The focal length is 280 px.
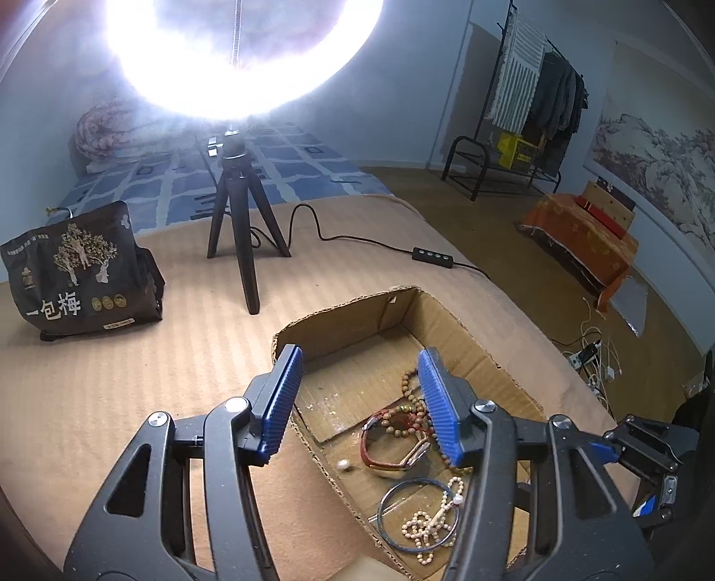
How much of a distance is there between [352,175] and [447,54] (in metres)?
1.57

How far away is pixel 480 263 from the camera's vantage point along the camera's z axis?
111.5cm

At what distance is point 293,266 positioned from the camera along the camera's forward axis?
381mm

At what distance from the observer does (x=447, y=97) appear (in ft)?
5.31

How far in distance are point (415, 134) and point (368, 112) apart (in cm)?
43.7

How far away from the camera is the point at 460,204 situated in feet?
5.16

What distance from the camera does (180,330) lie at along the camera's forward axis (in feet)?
0.86

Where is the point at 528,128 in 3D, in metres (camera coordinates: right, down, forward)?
(1.417, -1.286, 1.709)

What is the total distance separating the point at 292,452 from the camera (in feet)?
0.65

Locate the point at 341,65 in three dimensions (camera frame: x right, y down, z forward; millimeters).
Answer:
(-16, -206, 201)

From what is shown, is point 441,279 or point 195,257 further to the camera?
point 441,279

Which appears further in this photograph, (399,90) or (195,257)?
(399,90)

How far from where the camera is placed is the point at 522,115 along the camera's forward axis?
149.0 cm

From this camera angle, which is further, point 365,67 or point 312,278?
point 365,67

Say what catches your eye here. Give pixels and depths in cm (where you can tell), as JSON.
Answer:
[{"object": "red-strapped wristwatch", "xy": [393, 452], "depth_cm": 20.7}, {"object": "inline switch", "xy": [431, 257], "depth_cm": 43.2}, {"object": "tan ribbed bedcover", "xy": [111, 380]}, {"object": "shallow brown cardboard box", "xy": [339, 320], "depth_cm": 25.3}, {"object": "dark printed paper bag", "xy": [77, 267]}, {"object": "small white pearl bead", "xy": [342, 465], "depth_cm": 19.2}]

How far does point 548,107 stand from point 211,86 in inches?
88.94

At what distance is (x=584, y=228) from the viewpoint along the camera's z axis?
1.09 metres

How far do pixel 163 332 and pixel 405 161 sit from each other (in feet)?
6.48
